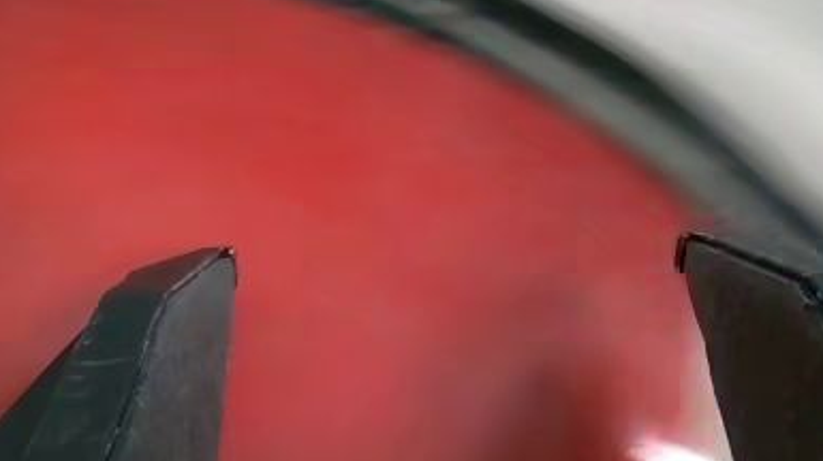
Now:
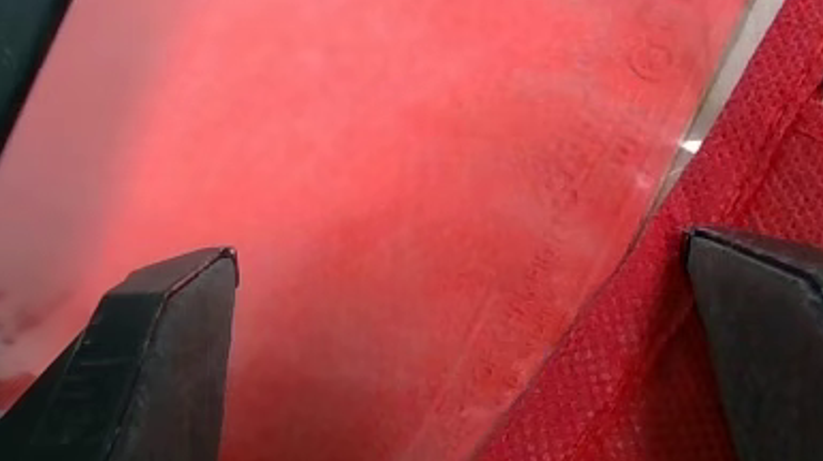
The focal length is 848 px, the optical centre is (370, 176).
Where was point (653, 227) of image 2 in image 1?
moved
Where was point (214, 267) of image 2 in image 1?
on the gripper
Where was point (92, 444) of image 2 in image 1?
on the gripper
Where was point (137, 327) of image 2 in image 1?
on the gripper
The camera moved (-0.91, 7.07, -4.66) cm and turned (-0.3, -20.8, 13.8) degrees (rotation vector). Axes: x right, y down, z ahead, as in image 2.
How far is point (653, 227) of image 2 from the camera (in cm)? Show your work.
In image 1: it moved, so can't triangulate
Depth by eye ~ 10.7 cm
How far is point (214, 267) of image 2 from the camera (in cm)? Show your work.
In image 1: it moves with the camera, so can't triangulate
Depth by eye ~ 9.3 cm
